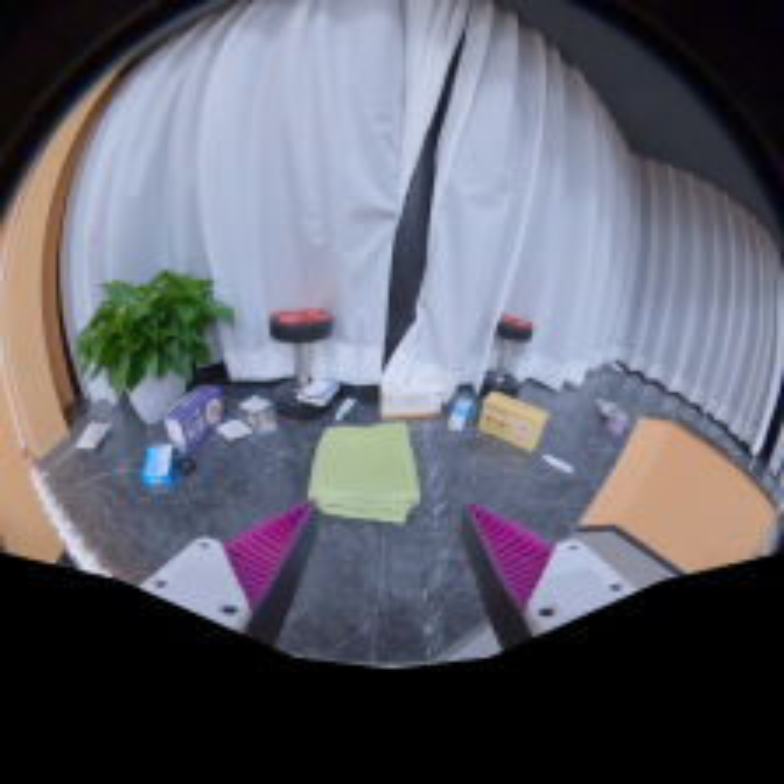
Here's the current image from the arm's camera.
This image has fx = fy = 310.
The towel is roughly 19.2 cm across.
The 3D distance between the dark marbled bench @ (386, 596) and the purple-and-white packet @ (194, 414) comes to 56.2 cm.
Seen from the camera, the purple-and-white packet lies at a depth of 60.2 cm.
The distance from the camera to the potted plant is 48.8 cm.
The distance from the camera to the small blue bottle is 82.4 cm.
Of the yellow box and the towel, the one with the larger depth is the yellow box.
